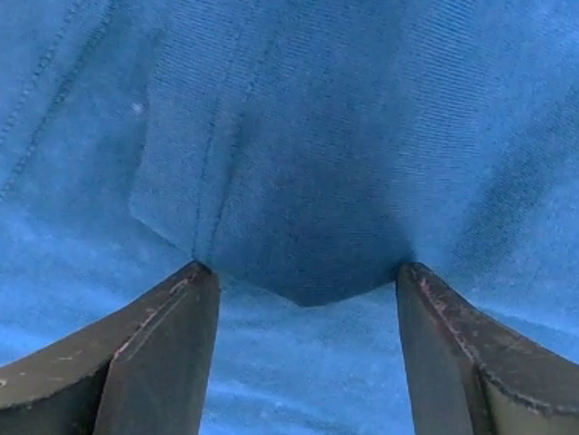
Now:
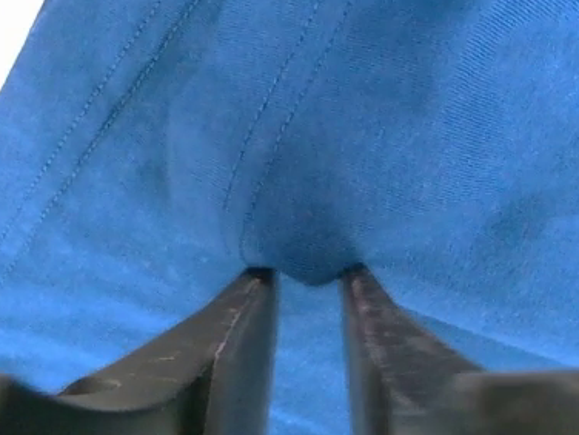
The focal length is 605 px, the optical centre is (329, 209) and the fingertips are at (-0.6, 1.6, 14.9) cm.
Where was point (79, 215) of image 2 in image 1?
[39, 197]
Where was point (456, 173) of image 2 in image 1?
[436, 135]
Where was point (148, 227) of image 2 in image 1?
[114, 206]
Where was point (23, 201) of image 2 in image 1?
out of view
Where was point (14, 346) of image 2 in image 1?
out of view
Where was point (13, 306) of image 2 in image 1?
out of view
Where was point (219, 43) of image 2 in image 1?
[174, 1]
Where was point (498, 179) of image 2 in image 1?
[486, 141]
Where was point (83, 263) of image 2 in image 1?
[48, 248]
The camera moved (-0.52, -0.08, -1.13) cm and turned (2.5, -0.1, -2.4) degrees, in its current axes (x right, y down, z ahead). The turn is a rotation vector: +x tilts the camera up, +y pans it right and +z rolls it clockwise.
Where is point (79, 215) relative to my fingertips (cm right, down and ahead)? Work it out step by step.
Same point in image 1: (39, 197)
Lens distortion: small
Corrected for the turn = (39, 197) rotated by (-2.5, 0.1, 2.4) degrees = (41, 211)
Disparity in x = 41 - 79 = -38 px
Pixels from centre = 41 - 329 = -288 px
Depth = (focal length * move right - pixels from centre * move ahead) / disparity = (605 * (-0.52) - (-288) * (-1.13)) / (-38) = (-314.6 - 325.44) / (-38) = -640.04 / (-38) = 16.8 cm
Right of the camera = (x - centre x) * depth / focal length = (79 - 329) * 16.8 / 605 = -6.9 cm
Down from the camera = (y - centre y) * depth / focal length = (215 - 209) * 16.8 / 605 = 0.2 cm
From the fingertips = (right, down, depth) - fingertips = (-6.9, 0.2, 16.8) - (-0.6, 1.6, 14.9) = (-6.3, -1.4, 1.9) cm
Is that point where the fingertips would close? no
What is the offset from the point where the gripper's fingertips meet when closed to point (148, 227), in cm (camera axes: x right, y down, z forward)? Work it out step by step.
Same point in image 1: (114, 206)
Lens distortion: small
Corrected for the turn = (114, 206) rotated by (-2.5, 0.1, 2.4) degrees = (115, 223)
Disparity in x = 115 - 148 = -33 px
Pixels from centre = 115 - 329 = -214 px
Depth = (focal length * move right - pixels from centre * move ahead) / disparity = (605 * (-0.52) - (-214) * (-1.13)) / (-33) = (-314.6 - 241.82) / (-33) = -556.42 / (-33) = 16.9 cm
Right of the camera = (x - centre x) * depth / focal length = (148 - 329) * 16.9 / 605 = -5.1 cm
Down from the camera = (y - centre y) * depth / focal length = (227 - 209) * 16.9 / 605 = 0.5 cm
From the fingertips = (right, down, depth) - fingertips = (-5.1, 0.5, 16.9) - (-0.6, 1.6, 14.9) = (-4.5, -1.1, 2.0) cm
Is that point where the fingertips would close? no
